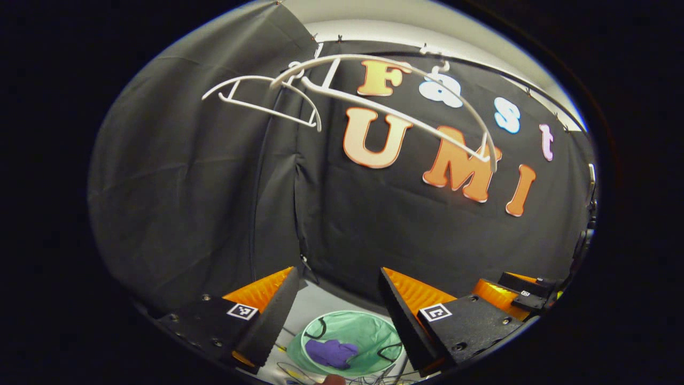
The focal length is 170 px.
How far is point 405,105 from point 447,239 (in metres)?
0.72

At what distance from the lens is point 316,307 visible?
0.74 meters

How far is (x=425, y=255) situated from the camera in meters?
0.72

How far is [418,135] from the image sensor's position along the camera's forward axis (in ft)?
2.05

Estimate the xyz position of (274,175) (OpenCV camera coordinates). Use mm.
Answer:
(-344, -113, 830)

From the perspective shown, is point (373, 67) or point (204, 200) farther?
point (373, 67)

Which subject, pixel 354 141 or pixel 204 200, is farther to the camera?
pixel 354 141

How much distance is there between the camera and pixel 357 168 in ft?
2.58

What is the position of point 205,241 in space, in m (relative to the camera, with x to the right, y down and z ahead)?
(-0.520, 0.204, 0.478)

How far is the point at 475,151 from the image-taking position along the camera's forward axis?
53.9 cm

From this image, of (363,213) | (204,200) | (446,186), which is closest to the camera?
(204,200)

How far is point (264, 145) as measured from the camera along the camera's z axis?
2.253 ft

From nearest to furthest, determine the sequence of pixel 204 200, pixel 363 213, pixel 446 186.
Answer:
pixel 204 200 → pixel 446 186 → pixel 363 213

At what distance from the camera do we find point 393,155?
2.293 feet

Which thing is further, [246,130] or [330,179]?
[330,179]

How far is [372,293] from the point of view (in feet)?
2.79

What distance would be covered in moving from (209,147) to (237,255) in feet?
1.84

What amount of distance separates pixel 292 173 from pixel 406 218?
65.3cm

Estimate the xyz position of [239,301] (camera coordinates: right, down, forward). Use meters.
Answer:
(-0.066, 0.079, 0.075)

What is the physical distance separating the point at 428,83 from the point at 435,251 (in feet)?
2.97

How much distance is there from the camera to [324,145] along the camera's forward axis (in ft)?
2.75

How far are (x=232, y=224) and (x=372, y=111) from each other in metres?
0.85

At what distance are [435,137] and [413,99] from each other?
0.739 feet
